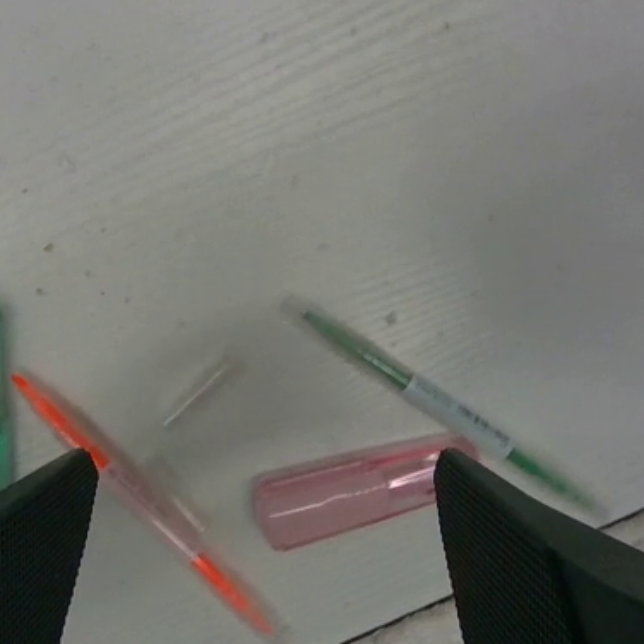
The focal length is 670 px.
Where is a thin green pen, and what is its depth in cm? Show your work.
Position in the image: (437, 401)
Edges: (284, 300), (589, 506)
Size in pixels = sqrt((589 - 284)^2 + (506 - 300)^2) = 368 px
Real size ≈ 14.7 cm
Distance from the camera = focal length * real size / size in pixels = 670 * 14.7 / 368 = 26.8 cm
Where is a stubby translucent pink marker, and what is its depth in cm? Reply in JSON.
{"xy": [360, 490], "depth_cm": 24.8}
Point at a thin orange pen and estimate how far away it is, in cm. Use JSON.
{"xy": [137, 483], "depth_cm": 24.5}
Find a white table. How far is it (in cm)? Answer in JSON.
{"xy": [454, 158], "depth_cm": 23.3}
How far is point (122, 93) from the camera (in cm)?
22.0
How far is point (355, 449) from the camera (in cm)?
25.3
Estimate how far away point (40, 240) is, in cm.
22.8
